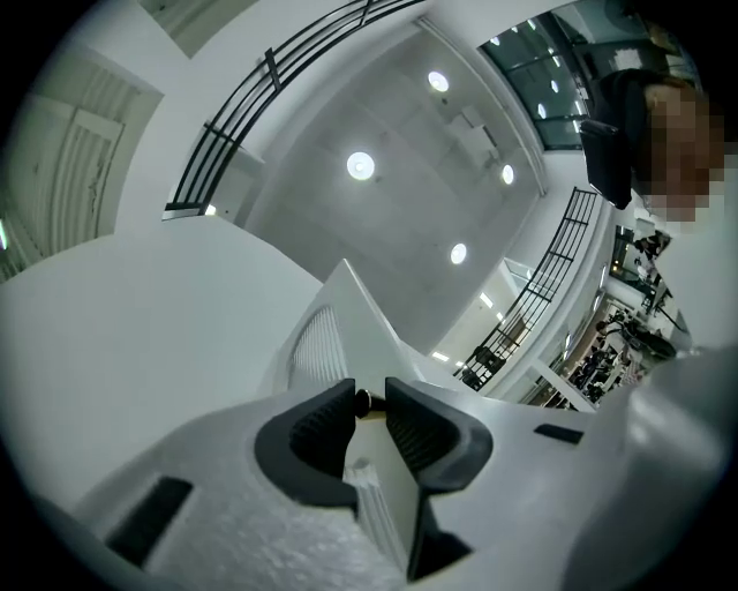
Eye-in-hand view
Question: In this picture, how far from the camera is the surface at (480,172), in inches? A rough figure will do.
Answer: 152 in.

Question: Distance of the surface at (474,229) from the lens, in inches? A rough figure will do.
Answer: 182 in.

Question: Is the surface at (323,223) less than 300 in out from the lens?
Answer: Yes.

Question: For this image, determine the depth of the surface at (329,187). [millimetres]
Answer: 3664 mm.

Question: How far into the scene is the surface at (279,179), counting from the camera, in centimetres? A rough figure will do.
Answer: 288 cm.

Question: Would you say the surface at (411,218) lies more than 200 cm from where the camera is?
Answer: Yes.

